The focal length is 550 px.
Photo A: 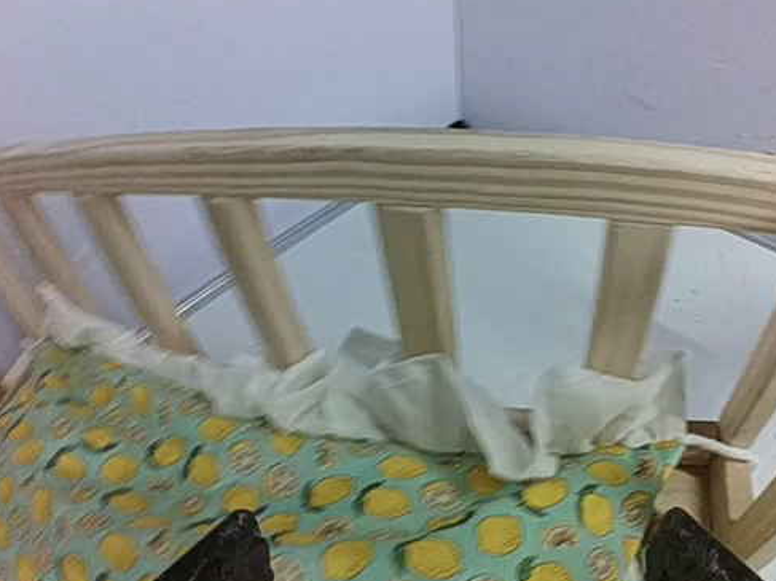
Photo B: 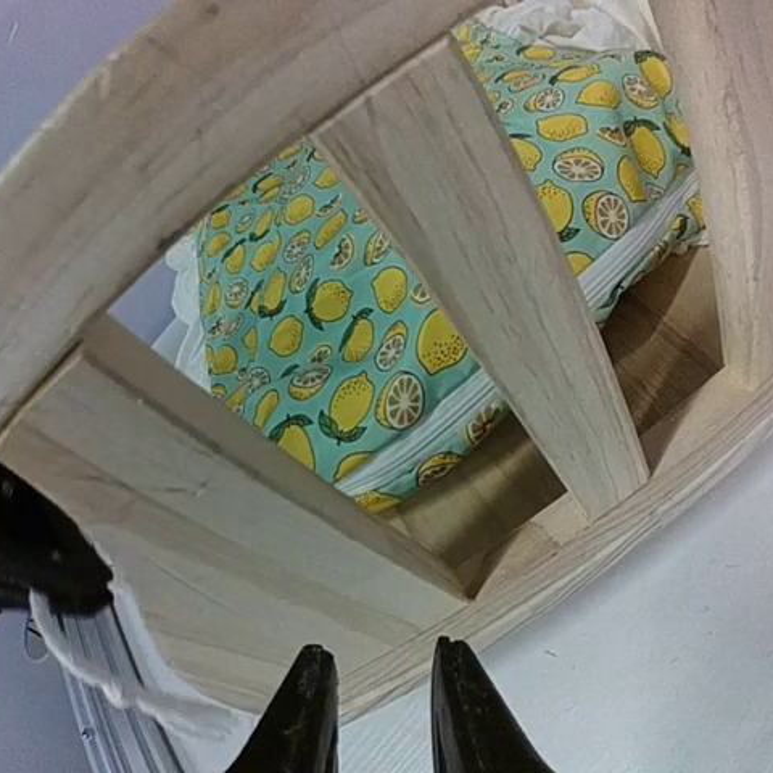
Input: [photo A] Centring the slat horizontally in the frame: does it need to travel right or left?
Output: right
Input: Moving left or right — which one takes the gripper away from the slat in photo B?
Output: left
